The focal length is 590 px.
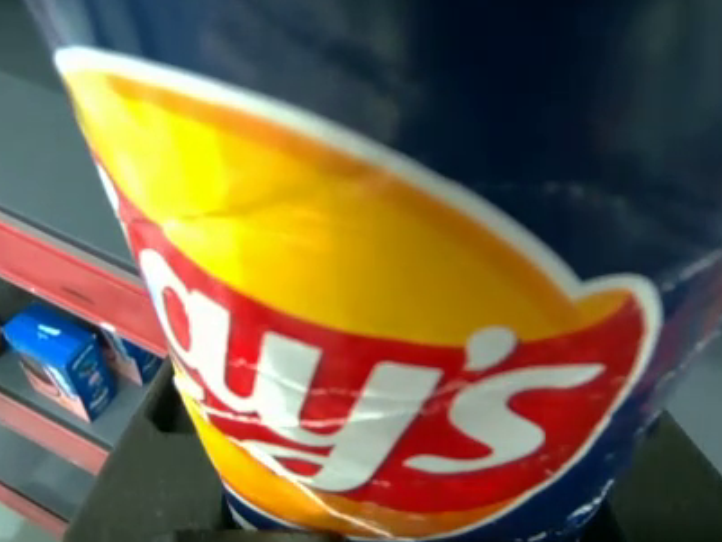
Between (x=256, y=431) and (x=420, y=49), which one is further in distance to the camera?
(x=256, y=431)

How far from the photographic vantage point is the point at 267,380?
0.055m

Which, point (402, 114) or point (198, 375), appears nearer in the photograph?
point (402, 114)

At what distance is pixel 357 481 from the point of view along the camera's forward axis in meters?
0.065

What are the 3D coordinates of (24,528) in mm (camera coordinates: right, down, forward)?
(-614, 470, 1043)

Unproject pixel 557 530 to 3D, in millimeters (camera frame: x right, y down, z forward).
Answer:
(25, 33, 76)

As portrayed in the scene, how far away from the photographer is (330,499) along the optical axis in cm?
6.8

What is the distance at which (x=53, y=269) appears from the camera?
381 millimetres

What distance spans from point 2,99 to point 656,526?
0.509 metres

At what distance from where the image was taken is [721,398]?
338 mm

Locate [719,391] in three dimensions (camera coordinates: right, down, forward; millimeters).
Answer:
(204, 69, 339)

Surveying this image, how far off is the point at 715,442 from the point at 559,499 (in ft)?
1.023

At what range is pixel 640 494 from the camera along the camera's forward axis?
0.261ft

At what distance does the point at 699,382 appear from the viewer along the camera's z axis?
0.341m

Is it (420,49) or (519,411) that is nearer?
(420,49)

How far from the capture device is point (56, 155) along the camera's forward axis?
40.8 cm

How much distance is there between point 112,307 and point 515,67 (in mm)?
379

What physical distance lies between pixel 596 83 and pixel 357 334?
0.026 meters

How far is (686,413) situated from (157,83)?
1.184 ft

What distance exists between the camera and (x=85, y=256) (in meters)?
0.365
